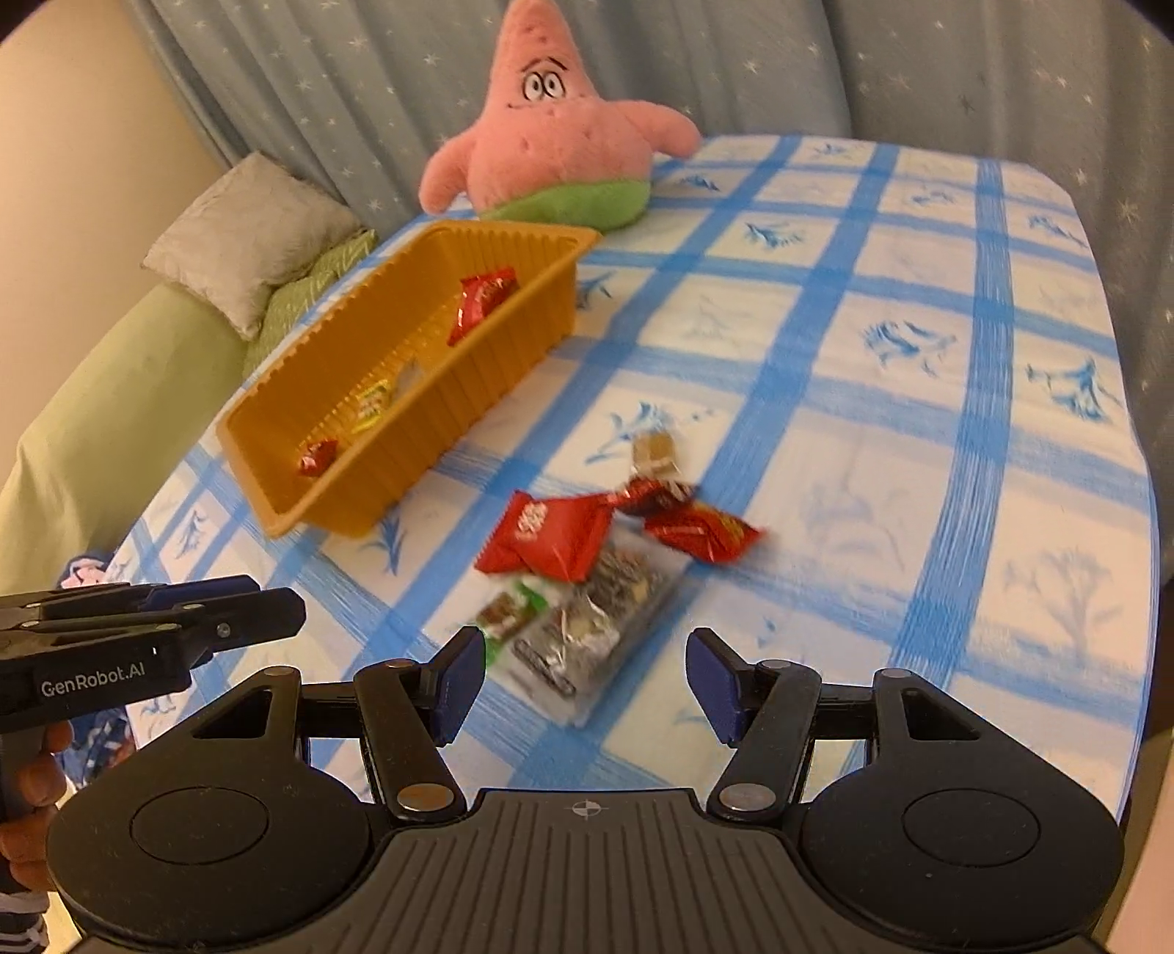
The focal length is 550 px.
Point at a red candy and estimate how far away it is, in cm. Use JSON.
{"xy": [552, 538], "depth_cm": 24.4}
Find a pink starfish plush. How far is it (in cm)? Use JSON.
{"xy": [548, 150], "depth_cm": 36.6}
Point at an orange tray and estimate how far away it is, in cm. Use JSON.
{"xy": [401, 312], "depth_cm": 44.3}
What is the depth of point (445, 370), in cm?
28.8
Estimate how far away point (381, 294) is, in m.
0.426
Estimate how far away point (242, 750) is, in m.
0.059
